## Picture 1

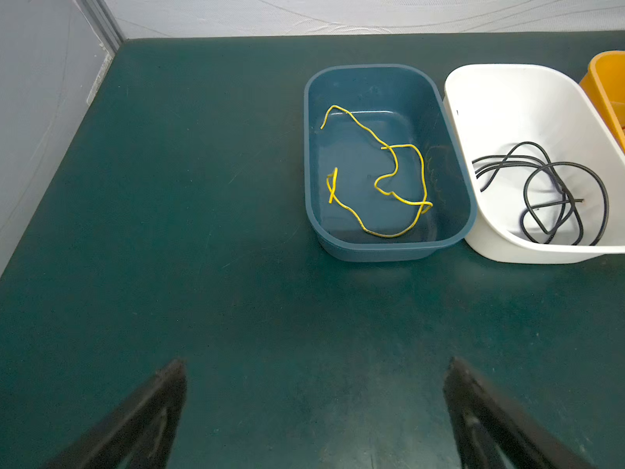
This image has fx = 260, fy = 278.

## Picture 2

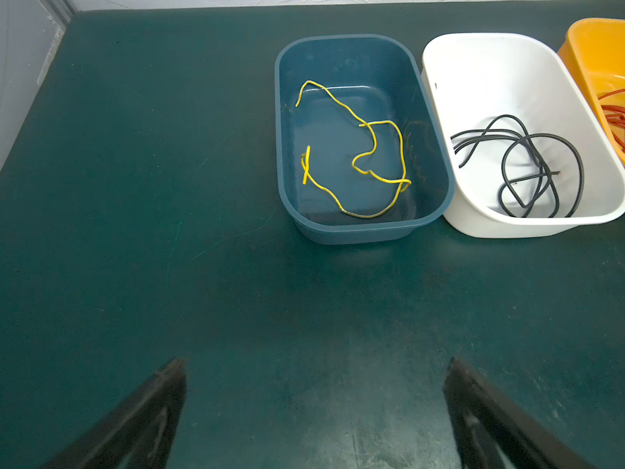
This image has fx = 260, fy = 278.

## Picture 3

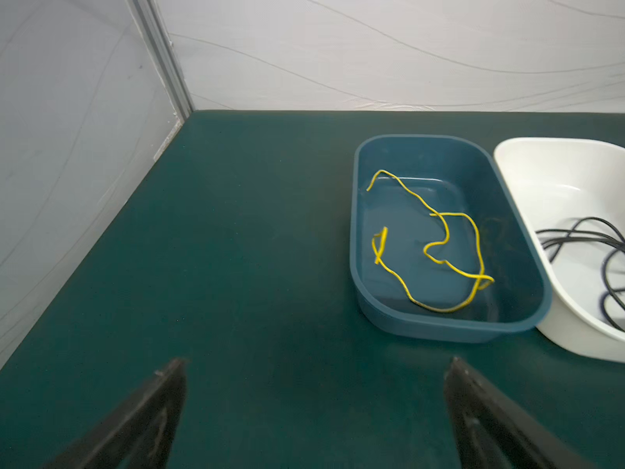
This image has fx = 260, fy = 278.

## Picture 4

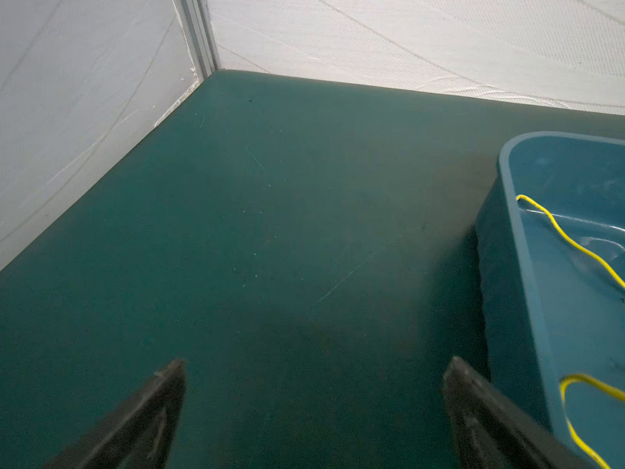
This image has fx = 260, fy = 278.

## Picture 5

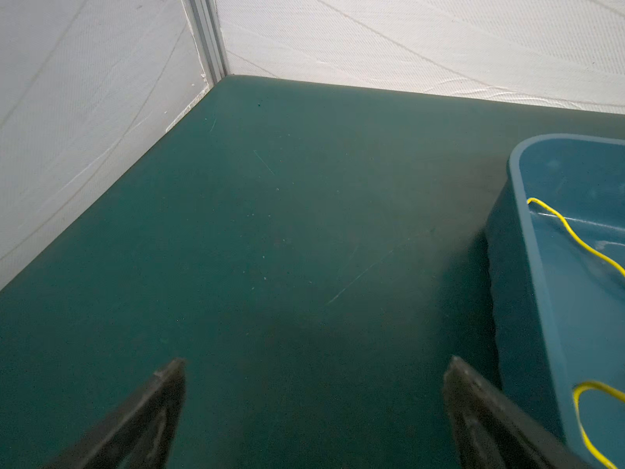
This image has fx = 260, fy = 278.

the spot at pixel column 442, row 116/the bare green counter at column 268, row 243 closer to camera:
the bare green counter at column 268, row 243
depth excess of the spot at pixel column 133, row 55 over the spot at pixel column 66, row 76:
5.9 centimeters
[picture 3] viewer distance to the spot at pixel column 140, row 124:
47.4 centimeters
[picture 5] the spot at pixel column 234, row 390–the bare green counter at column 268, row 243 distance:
10.2 centimeters
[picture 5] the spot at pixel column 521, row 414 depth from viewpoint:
6.9 centimeters
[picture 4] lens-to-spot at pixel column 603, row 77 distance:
31.4 centimeters
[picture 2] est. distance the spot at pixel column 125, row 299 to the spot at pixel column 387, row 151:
33.1 centimeters
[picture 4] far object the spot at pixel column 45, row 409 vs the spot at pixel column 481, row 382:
the spot at pixel column 45, row 409
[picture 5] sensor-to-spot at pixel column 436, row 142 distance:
29.4 centimeters
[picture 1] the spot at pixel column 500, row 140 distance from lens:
36.4 centimeters
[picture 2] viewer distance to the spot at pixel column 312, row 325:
25.9 centimeters
